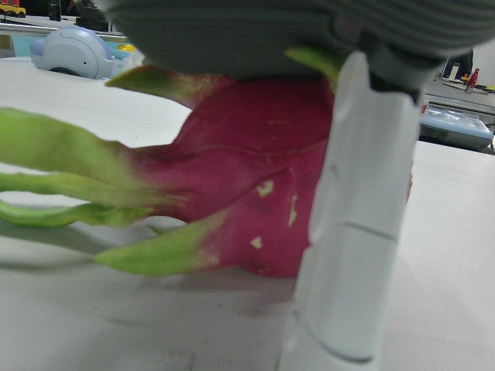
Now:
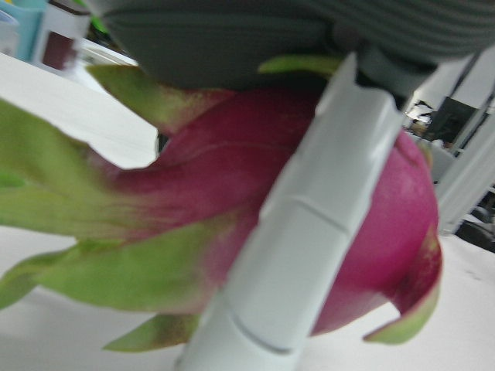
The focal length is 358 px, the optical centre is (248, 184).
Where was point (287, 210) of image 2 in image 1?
moved
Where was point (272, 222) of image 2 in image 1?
moved
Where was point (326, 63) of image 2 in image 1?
moved
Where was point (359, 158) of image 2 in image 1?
moved
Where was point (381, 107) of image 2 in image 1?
moved
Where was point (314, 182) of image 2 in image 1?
moved
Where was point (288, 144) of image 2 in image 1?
moved
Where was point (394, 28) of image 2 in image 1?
on the gripper
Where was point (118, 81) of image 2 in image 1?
moved
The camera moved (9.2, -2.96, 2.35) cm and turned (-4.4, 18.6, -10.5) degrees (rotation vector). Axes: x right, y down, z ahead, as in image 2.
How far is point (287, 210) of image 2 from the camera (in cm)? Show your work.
In image 1: it moved, so can't triangulate
Depth by eye ≈ 7.0 cm
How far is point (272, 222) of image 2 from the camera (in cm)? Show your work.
In image 1: it moved, so can't triangulate
Depth by eye ≈ 7.1 cm
